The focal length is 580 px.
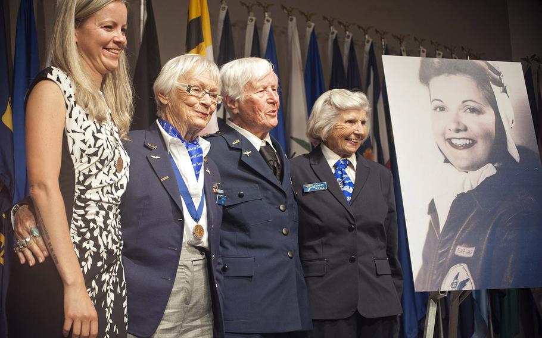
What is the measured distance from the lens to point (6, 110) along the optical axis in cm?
312

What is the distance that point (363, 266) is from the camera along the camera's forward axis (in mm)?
2588

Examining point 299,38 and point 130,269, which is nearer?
point 130,269

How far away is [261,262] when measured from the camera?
2.31 m

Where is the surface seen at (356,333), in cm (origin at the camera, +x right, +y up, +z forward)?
(38, -72, 252)

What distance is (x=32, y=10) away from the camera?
3.41 m

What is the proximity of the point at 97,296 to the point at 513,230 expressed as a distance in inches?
86.7

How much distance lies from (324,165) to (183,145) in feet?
2.81

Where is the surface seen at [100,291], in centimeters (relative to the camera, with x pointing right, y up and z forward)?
(-49, -35, 164)

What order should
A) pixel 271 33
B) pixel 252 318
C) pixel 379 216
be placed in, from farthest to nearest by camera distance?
pixel 271 33 > pixel 379 216 > pixel 252 318

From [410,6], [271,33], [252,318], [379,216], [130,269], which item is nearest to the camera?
[130,269]

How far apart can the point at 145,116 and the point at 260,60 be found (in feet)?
3.88

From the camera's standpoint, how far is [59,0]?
1.77 meters

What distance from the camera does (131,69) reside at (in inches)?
154

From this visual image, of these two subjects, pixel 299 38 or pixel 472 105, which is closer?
pixel 472 105

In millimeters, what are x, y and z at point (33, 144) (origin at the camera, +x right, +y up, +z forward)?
(-626, 65, 1517)

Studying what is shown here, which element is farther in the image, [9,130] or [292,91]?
[292,91]

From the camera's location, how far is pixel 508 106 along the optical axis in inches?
123

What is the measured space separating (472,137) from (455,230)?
504 mm

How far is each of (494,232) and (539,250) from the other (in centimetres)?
26

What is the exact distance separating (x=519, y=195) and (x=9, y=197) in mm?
2677

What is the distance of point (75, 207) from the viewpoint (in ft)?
5.27

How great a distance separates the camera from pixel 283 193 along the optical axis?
8.09ft
